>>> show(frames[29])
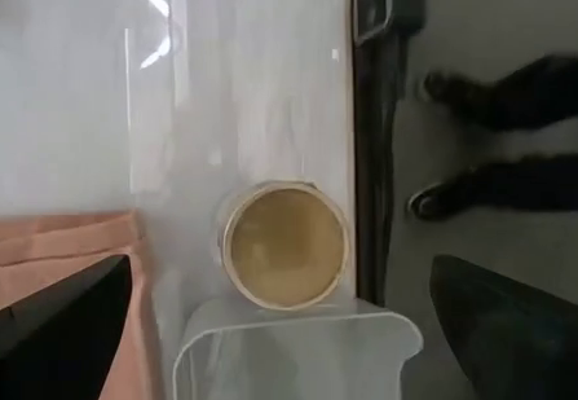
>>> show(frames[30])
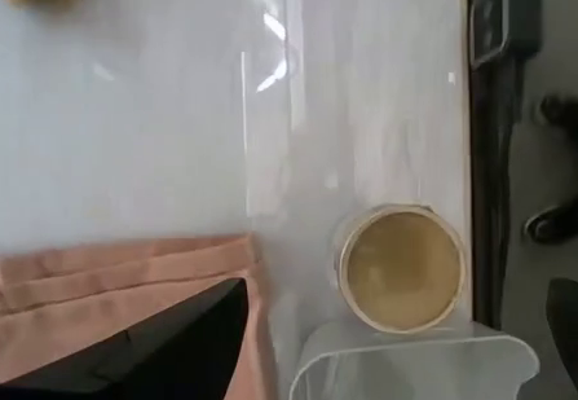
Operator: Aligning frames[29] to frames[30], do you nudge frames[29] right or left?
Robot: right
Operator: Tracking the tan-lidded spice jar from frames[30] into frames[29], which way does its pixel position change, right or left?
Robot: left
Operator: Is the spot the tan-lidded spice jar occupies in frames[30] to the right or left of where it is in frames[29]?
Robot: right
